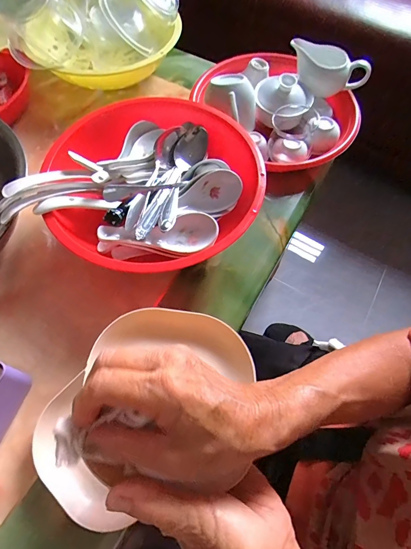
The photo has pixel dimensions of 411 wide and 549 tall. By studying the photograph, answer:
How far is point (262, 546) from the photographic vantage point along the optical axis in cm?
19.0

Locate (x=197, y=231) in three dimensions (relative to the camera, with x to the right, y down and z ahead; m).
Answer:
(-0.009, -0.049, 0.372)

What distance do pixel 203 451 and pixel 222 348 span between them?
10.7 centimetres

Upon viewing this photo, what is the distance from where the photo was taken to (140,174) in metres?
0.381

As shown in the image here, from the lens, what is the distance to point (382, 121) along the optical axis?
0.740m

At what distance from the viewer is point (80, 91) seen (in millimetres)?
542

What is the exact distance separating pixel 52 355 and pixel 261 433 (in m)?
0.252

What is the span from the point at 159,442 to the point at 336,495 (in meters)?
0.237

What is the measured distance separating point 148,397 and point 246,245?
0.275 metres

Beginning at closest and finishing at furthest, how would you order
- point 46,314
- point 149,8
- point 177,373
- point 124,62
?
point 177,373 → point 46,314 → point 149,8 → point 124,62

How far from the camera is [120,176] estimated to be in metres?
0.373

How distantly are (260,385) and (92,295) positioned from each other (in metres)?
0.221

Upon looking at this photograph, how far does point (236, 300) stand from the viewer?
394 mm

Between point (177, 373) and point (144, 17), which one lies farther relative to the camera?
point (144, 17)

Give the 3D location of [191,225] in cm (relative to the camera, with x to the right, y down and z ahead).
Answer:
(-1.6, -5.6, 37.1)

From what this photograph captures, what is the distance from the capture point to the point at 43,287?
38.5 centimetres

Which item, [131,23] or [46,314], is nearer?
[46,314]

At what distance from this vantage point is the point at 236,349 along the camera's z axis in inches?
11.07

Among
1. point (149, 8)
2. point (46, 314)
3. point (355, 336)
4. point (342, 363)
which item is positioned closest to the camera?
point (342, 363)

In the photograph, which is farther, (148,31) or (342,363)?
(148,31)

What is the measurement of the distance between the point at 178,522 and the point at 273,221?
34.5 centimetres

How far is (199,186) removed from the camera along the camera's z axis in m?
0.392

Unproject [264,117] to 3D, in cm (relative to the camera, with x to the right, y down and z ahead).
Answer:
(8.7, -23.2, 48.0)
